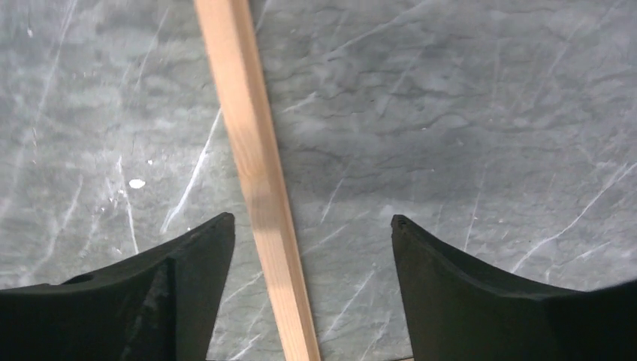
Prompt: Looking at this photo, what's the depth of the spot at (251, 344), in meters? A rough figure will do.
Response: Somewhere near 0.23 meters.

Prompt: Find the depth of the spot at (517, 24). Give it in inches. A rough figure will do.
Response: 7 inches.

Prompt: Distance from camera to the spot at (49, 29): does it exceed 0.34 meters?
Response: no

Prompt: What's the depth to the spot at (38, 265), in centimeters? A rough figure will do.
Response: About 19 centimeters.

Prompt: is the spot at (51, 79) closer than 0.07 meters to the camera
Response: no

